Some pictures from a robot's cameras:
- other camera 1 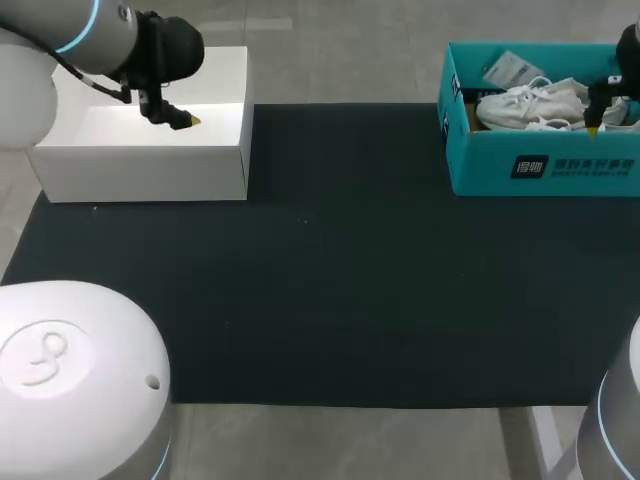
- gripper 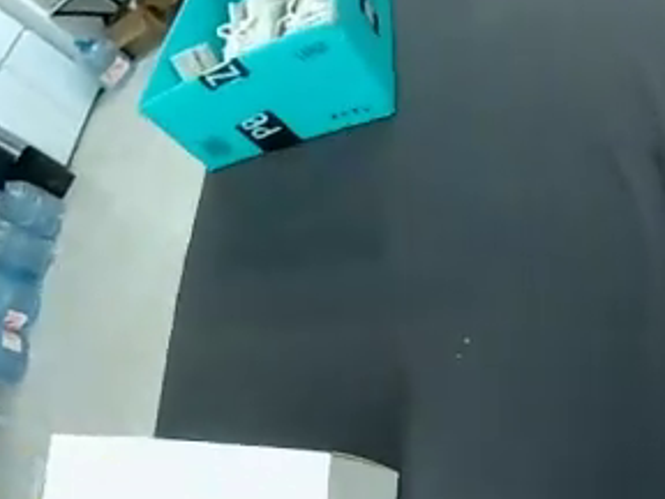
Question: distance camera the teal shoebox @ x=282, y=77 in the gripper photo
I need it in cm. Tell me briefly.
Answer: The teal shoebox @ x=282, y=77 in the gripper photo sits about 53.0 cm away.

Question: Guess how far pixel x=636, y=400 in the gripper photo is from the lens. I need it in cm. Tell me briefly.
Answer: Roughly 31.7 cm from the viewpoint.

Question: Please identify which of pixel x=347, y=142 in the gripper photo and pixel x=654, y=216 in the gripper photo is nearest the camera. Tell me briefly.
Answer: Pixel x=654, y=216 in the gripper photo is nearer.

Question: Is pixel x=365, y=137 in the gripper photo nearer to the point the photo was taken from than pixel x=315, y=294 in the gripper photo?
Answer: No

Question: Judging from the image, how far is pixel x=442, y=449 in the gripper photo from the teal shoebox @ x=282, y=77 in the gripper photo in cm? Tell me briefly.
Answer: About 41.9 cm, straight-line.

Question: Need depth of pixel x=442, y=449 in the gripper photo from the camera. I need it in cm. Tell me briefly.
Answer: Roughly 37.0 cm from the viewpoint.

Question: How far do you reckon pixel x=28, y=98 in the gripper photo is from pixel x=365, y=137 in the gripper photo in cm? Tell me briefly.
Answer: Roughly 301.2 cm.

